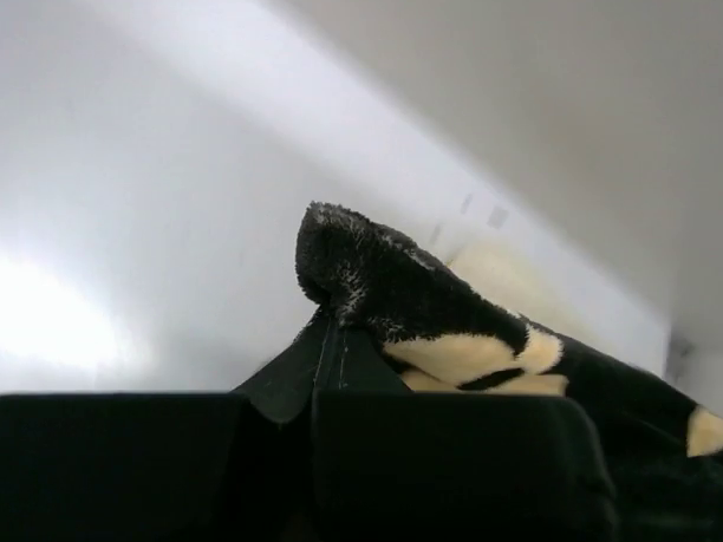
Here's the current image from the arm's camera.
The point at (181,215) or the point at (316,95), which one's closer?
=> the point at (181,215)
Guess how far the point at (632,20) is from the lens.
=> 0.425 m
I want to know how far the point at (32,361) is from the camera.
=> 0.400 m
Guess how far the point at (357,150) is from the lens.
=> 0.619 m
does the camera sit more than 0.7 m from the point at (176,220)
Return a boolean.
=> false
